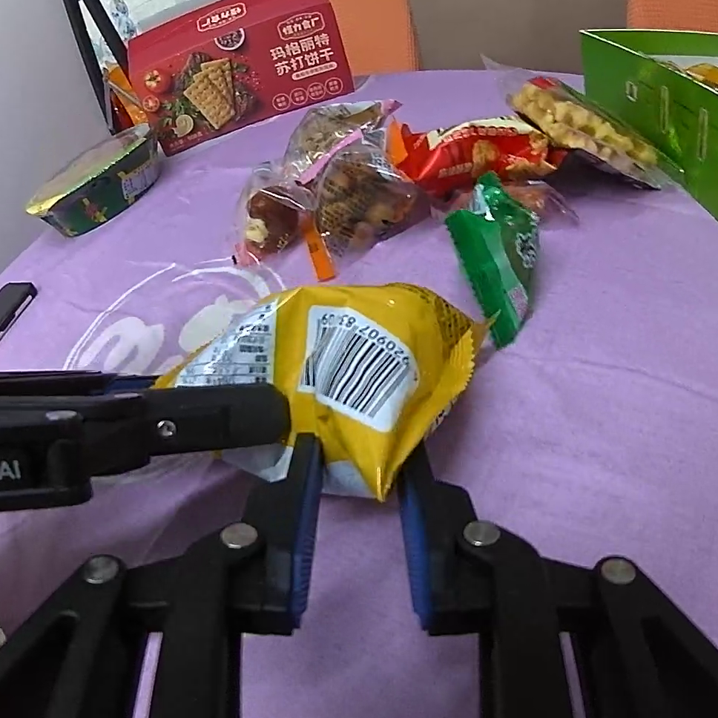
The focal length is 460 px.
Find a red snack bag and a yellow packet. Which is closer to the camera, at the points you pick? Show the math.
Red snack bag: at (444, 162), depth ≈ 19.3 cm
Yellow packet: at (370, 366), depth ≈ 11.3 cm
Comparison: 11.3 < 19.3
Answer: yellow packet
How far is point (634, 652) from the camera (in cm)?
4.6
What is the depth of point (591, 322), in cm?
14.9
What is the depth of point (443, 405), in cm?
11.6
